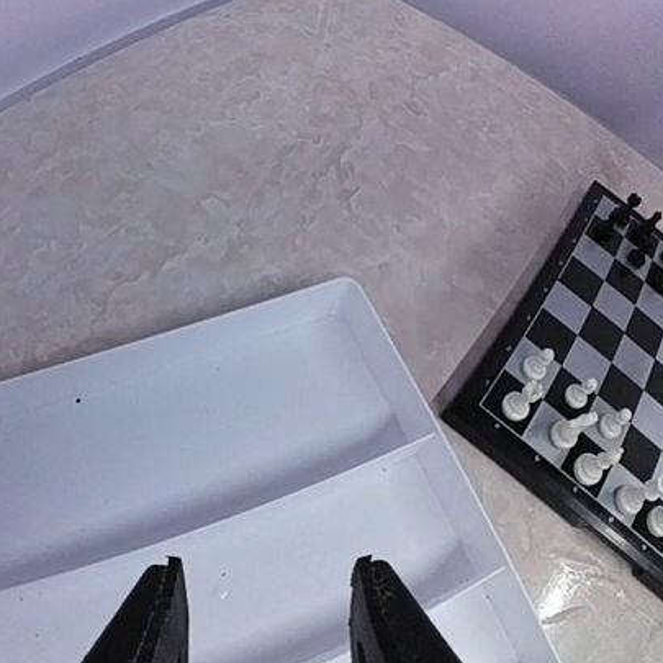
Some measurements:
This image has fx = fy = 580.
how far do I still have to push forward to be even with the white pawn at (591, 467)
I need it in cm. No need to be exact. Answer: 16
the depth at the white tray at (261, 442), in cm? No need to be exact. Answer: 31
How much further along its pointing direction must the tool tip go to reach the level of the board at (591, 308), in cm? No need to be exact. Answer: 26
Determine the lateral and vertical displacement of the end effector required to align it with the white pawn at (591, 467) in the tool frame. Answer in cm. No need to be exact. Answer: right by 19, down by 13
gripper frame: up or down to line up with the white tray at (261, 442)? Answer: down
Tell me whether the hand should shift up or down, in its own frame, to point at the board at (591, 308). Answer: down
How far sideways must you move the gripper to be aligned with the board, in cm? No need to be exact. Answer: right by 24
